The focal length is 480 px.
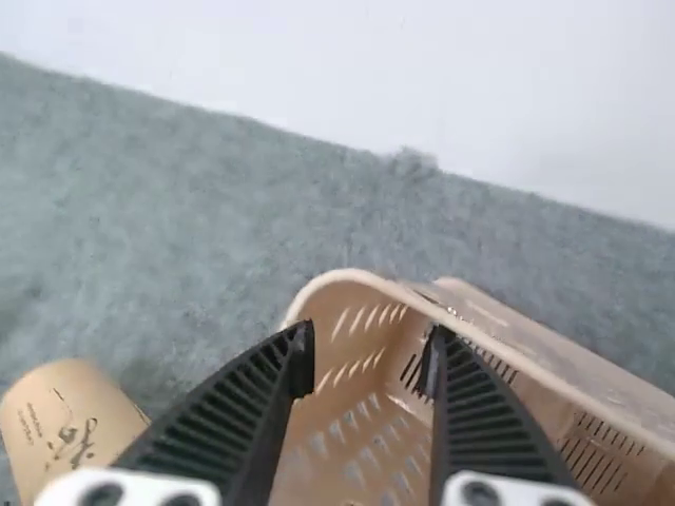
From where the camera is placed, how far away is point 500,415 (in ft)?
0.306

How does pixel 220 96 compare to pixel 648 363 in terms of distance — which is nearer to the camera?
pixel 648 363

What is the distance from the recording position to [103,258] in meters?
0.343

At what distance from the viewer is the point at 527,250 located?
30.4 centimetres

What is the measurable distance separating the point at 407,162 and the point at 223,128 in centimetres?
15.3

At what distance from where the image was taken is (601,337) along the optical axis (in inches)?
10.76

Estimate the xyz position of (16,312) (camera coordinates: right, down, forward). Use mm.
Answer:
(-219, 44, 332)

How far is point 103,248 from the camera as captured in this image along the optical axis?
0.347 meters

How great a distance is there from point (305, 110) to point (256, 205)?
0.084 m

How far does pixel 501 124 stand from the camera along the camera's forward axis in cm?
31.7

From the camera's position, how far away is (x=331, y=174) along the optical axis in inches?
14.01

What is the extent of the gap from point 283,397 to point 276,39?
0.877ft

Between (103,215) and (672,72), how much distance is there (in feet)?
1.225

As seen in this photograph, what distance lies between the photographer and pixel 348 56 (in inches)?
11.99

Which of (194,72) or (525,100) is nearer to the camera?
(525,100)

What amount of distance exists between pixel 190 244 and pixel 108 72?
0.617ft

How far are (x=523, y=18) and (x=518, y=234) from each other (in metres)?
0.128

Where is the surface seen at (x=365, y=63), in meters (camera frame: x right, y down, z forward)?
(0.021, -0.118, 0.306)

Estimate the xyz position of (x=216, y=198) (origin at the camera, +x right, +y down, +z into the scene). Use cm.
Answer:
(-8.7, -3.8, 35.8)

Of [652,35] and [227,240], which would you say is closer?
[652,35]

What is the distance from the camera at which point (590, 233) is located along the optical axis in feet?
0.999
